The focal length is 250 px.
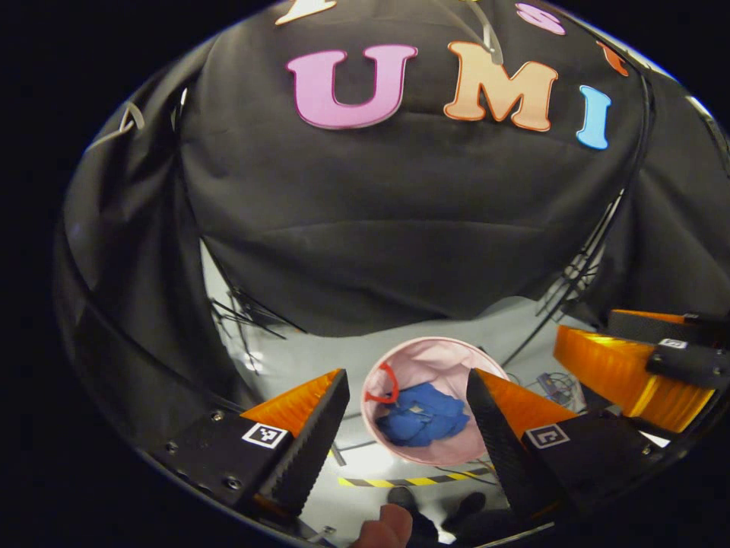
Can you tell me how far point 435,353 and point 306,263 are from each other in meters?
0.46

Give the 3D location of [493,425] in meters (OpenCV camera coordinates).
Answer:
(0.054, 0.079, 0.078)

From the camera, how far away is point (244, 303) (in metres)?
0.93

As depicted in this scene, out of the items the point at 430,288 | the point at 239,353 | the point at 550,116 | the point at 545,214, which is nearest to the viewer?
the point at 550,116

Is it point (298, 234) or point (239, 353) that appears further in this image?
point (239, 353)

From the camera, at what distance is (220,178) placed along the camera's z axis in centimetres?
49.7

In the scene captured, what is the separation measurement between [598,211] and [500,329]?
81.4 centimetres

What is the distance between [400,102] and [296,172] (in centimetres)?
29.4

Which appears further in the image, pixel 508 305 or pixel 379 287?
pixel 508 305

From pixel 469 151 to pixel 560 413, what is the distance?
60.9cm

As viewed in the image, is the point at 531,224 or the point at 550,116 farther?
the point at 531,224

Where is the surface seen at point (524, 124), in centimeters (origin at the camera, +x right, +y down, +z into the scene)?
(37.4, -44.0, 40.0)

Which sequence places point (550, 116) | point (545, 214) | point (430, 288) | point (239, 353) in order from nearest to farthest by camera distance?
1. point (550, 116)
2. point (545, 214)
3. point (430, 288)
4. point (239, 353)

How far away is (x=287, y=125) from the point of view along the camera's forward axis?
1.419 feet

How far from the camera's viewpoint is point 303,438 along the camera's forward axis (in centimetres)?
7.2

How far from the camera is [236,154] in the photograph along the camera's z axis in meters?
0.46

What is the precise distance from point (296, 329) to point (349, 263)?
2.188 feet

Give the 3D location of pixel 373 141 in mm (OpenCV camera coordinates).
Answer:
(6, -332, 464)

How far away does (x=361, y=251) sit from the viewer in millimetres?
676

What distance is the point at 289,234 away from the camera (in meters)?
0.62

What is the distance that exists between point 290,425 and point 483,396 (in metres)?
0.10

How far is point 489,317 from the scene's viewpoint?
111.3 centimetres

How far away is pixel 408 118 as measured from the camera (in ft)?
1.39
